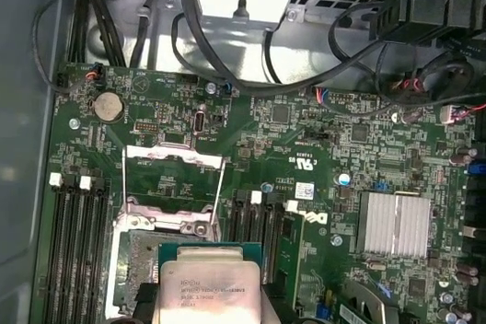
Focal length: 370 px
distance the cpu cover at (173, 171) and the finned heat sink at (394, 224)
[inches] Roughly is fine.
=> Roughly 6 inches in a straight line.
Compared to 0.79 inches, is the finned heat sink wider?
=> Yes.
